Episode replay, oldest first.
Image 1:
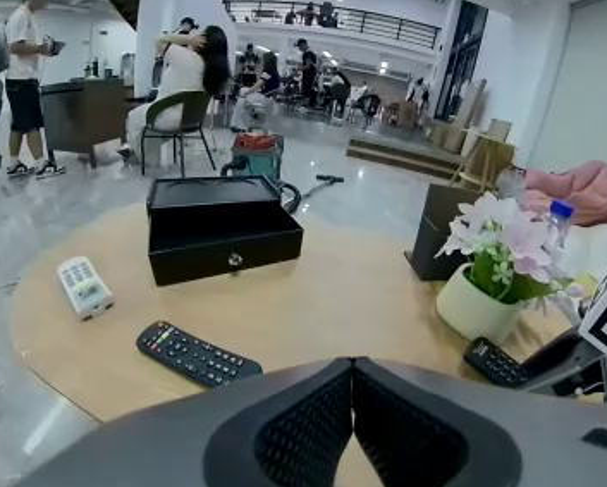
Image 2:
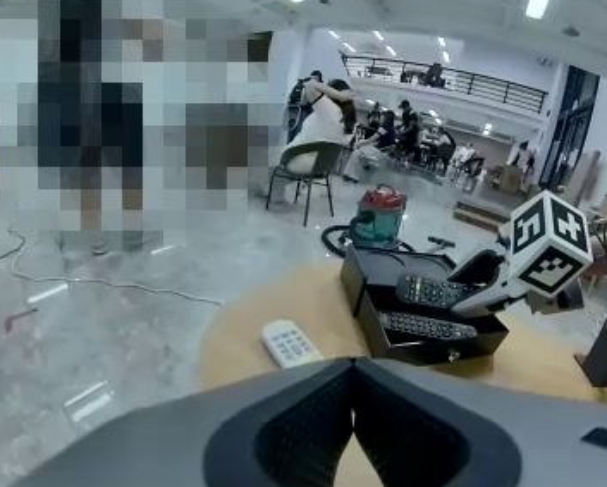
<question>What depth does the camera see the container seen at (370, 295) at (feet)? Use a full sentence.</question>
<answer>The camera sees the container seen at (370, 295) at a depth of 1.4ft.</answer>
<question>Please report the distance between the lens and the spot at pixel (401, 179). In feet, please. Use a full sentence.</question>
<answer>The spot at pixel (401, 179) appears at a camera distance of 13.0ft.</answer>
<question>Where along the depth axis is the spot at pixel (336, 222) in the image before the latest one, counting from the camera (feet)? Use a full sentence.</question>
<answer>By my estimate, the spot at pixel (336, 222) in the image before the latest one is 5.4ft from the camera.</answer>
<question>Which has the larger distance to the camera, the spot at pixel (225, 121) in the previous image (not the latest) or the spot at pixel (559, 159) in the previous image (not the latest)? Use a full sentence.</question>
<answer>Looking at the spot at pixel (225, 121) in the previous image (not the latest) and the spot at pixel (559, 159) in the previous image (not the latest), the one further back is the spot at pixel (225, 121) in the previous image (not the latest).</answer>
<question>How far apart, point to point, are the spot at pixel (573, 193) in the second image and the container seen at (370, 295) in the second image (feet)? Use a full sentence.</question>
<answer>The distance of the spot at pixel (573, 193) in the second image from the container seen at (370, 295) in the second image is about 14.6ft.</answer>
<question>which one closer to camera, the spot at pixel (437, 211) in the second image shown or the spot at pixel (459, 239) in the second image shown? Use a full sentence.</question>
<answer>In the comparison between the spot at pixel (437, 211) in the second image shown and the spot at pixel (459, 239) in the second image shown, the closer to the camera is the spot at pixel (459, 239) in the second image shown.</answer>
